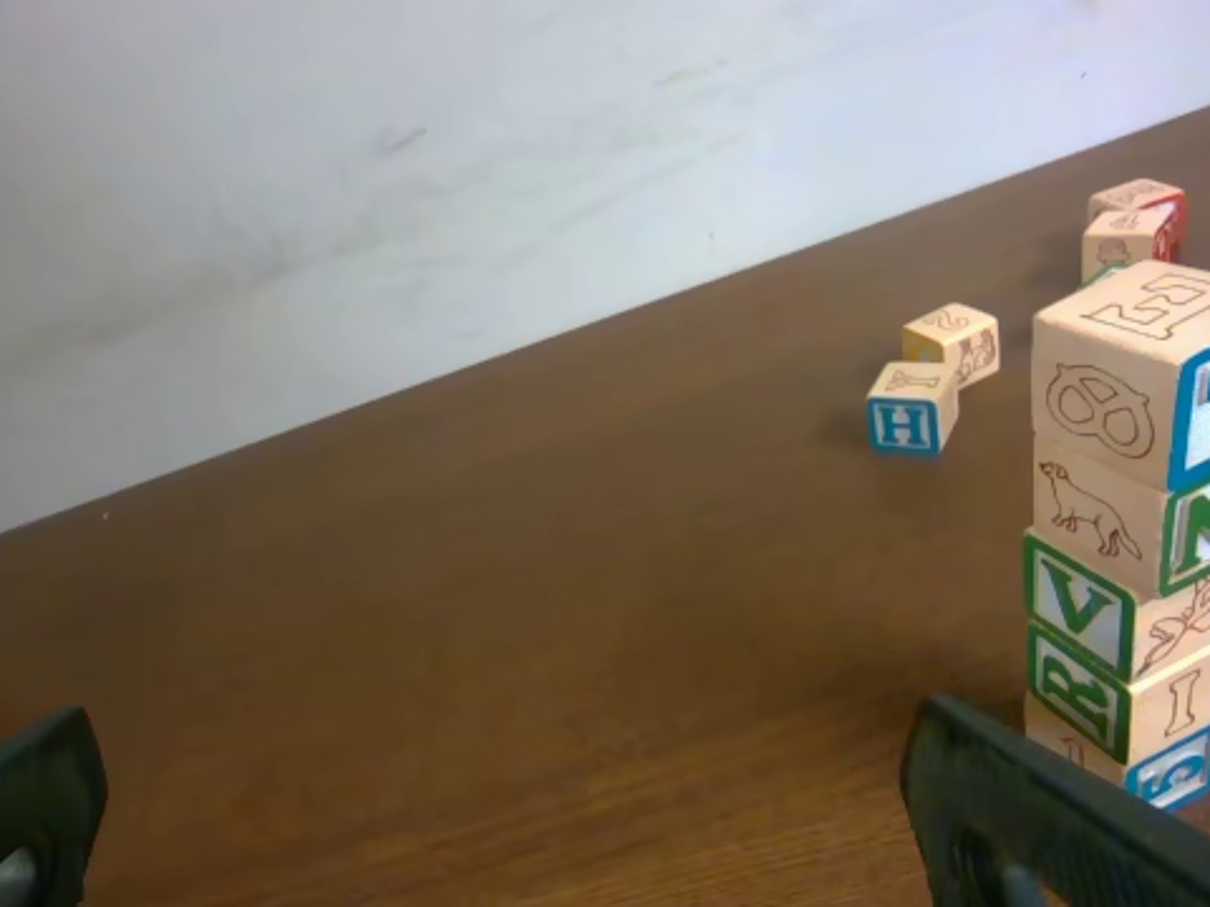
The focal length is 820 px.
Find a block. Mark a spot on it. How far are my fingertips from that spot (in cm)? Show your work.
Where the fingertips would meet: at (499, 745), depth: about 9.5 cm
Block: at (1170, 364), depth: about 14.2 cm
Ahead = object depth - fingertip depth = 14.2 - 9.5 = 4.7 cm
Right of the fingertips: about 11.7 cm
Down from the fingertips: about -5.0 cm
Straight-line distance = sqrt(ahead^2 + right^2 + down^2) = sqrt(4.7^2 + 11.7^2 + (-5.0)^2) = 13.6 cm
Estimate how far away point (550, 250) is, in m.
0.598
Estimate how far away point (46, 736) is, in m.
0.083
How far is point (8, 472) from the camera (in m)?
0.671
